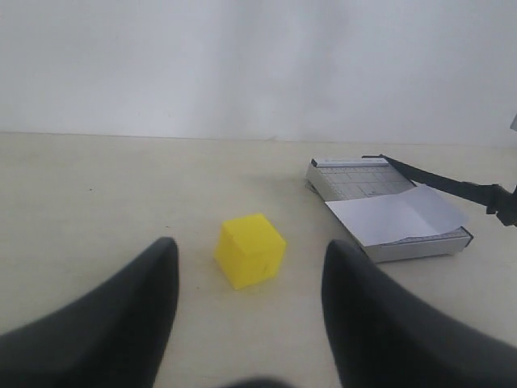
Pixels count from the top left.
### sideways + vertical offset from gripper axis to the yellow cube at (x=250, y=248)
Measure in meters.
0.002 m to the right; 0.169 m down

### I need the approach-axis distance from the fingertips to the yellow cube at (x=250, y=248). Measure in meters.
0.295 m

